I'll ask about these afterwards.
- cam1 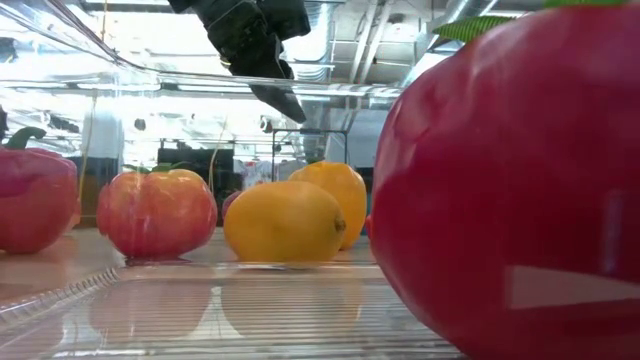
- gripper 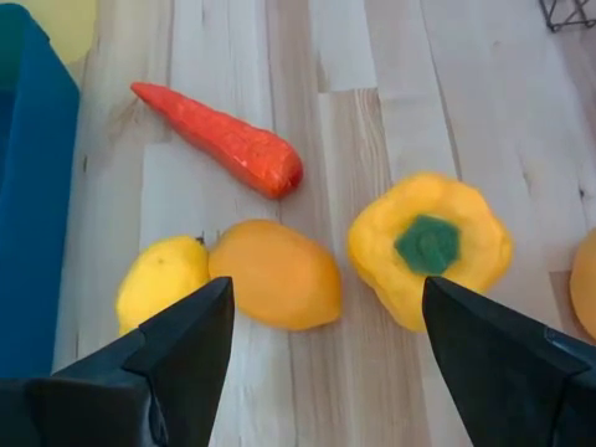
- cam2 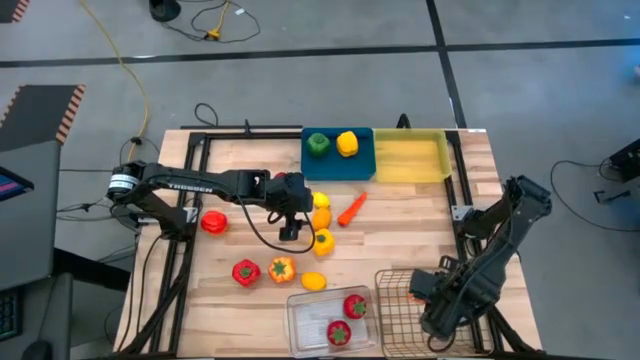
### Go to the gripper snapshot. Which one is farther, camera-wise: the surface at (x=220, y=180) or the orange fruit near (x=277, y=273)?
surface at (x=220, y=180)

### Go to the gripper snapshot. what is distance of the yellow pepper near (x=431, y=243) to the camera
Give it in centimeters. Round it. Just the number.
19

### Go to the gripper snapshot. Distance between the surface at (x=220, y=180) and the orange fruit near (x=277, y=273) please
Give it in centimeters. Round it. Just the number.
10

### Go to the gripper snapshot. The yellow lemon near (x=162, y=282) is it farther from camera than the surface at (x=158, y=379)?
yes

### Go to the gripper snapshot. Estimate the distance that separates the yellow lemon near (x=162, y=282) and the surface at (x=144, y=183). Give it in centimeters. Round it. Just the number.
10

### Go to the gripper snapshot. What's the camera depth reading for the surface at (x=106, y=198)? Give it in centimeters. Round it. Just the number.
28

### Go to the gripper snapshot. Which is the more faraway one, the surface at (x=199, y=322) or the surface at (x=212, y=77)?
surface at (x=212, y=77)

